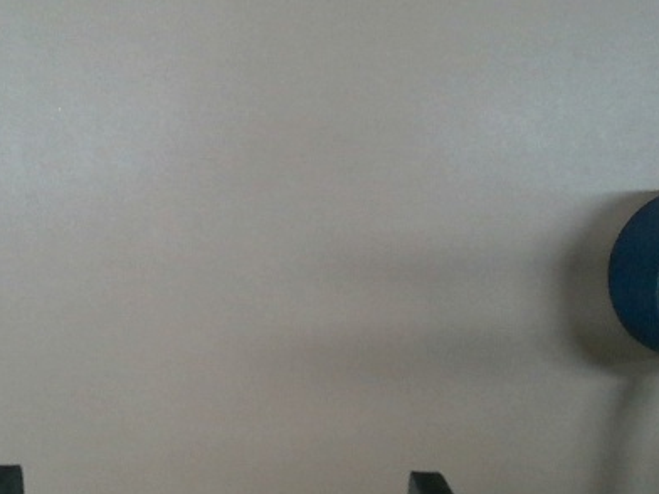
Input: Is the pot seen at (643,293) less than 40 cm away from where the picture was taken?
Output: No.
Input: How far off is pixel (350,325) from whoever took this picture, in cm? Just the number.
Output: 60.6
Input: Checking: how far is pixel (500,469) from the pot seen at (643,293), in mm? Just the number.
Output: 210
